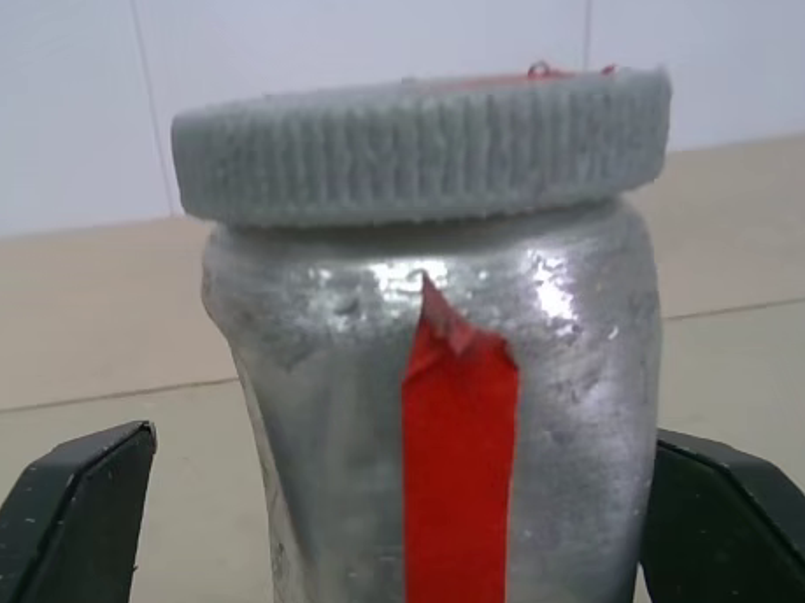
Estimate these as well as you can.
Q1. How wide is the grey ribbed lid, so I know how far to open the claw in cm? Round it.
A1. The breadth of the grey ribbed lid is about 1 centimeter.

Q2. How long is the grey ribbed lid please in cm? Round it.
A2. The longest side of the grey ribbed lid is approximately 4 centimeters.

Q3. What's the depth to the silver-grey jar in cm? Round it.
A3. The distance from the camera to the silver-grey jar comes out to 6 centimeters.

